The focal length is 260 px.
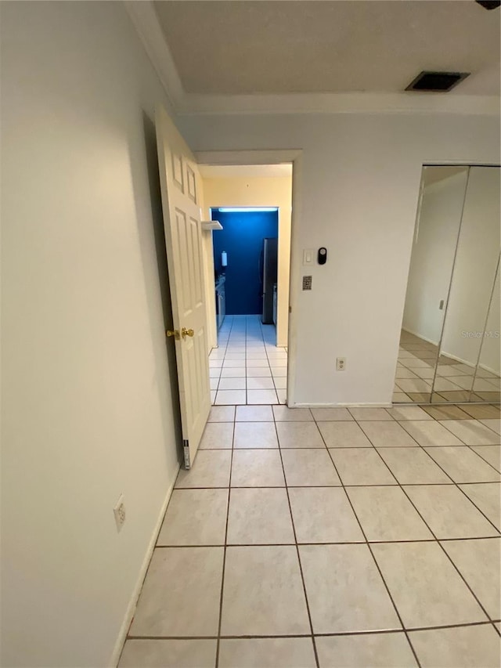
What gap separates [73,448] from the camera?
76 cm

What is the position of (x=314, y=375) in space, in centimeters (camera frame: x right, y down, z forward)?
(61, 39, 245)

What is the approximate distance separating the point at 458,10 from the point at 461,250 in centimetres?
163

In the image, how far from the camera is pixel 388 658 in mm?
948

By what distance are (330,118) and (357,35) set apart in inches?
23.7

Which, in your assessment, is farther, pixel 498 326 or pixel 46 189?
pixel 498 326

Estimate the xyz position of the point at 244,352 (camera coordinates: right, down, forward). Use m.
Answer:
(-0.09, 0.29, 4.01)

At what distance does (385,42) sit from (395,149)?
0.74 meters

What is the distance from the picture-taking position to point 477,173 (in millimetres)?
2125

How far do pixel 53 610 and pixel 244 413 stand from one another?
5.95 feet

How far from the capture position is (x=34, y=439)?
2.03ft

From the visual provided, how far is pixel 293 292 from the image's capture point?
2.23 metres

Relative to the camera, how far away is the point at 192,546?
1.32m

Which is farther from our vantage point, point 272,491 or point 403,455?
point 403,455

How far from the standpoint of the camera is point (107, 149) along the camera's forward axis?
3.14 ft

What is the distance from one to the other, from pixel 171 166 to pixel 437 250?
2303mm

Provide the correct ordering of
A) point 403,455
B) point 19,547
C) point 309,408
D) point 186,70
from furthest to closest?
point 309,408 → point 403,455 → point 186,70 → point 19,547

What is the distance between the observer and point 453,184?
216 cm

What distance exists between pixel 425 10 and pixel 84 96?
1.58m

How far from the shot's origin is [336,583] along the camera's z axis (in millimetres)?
1158

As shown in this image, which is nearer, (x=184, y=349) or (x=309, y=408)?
(x=184, y=349)

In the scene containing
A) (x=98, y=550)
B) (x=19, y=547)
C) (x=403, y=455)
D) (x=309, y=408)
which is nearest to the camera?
(x=19, y=547)

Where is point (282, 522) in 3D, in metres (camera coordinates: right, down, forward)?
(0.18, 1.04, 1.43)
